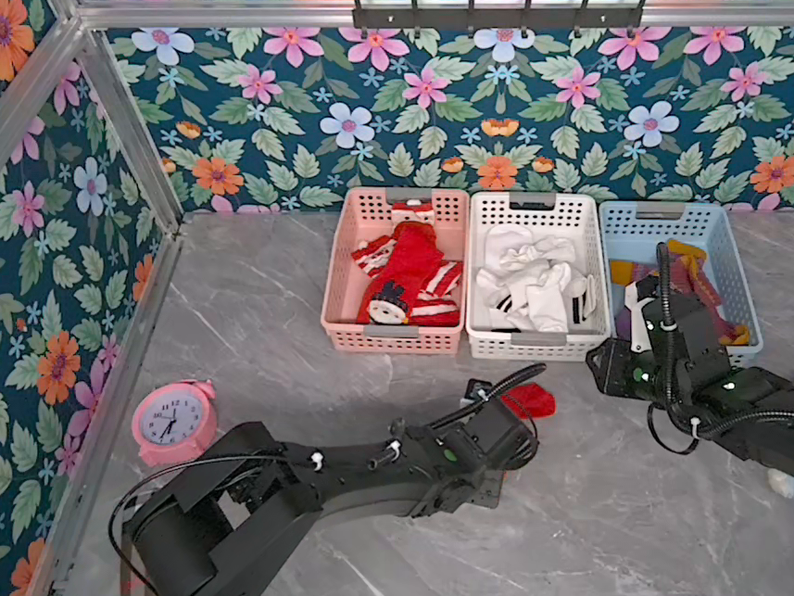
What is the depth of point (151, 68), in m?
1.034
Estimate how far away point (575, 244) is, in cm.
116.2
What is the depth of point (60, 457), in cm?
95.3
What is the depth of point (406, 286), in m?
1.065
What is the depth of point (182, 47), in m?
0.999
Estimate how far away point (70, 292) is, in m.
0.982
